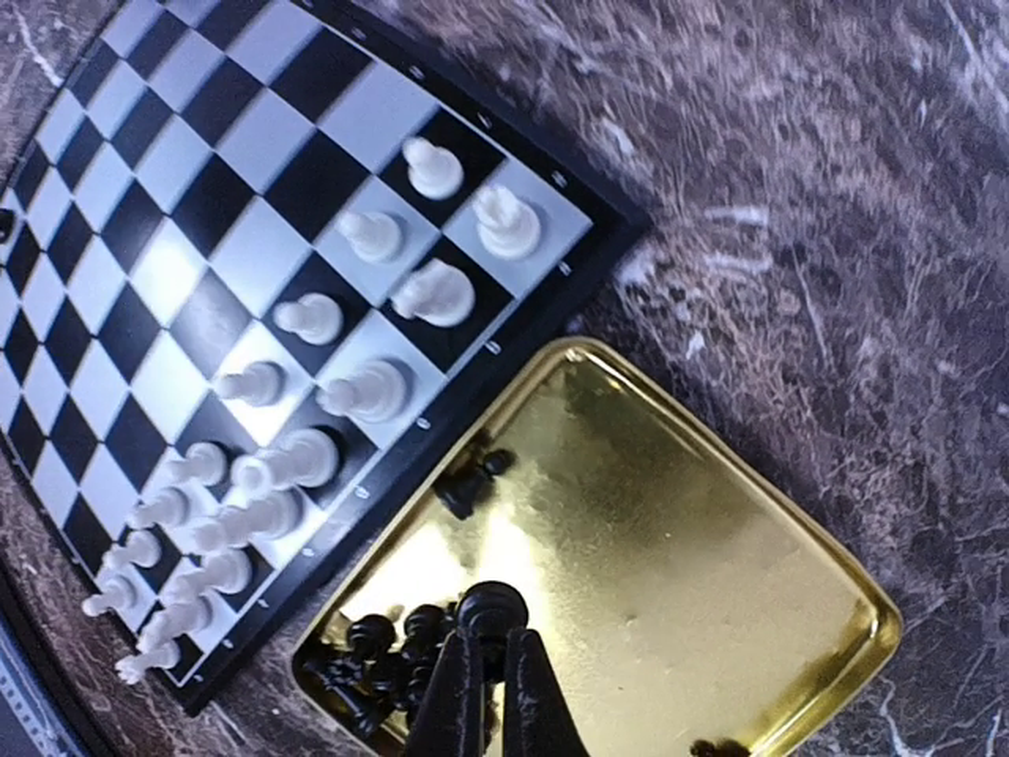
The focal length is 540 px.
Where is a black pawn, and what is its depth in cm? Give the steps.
Location: (461, 489)
Endpoints: (446, 506), (501, 450)
Apparent span = √((501 - 446)² + (506 - 450)²) = 78 px
Actual span ≈ 2.5 cm
Distance from the camera = focal length × actual span / apparent span = 540 × 2.5 / 78 = 17.3 cm
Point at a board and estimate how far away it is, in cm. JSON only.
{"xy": [194, 161], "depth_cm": 17.7}
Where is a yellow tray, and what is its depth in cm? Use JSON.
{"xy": [699, 611], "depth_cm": 16.8}
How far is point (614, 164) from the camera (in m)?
0.169
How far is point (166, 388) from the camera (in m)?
0.181
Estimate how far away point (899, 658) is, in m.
0.155
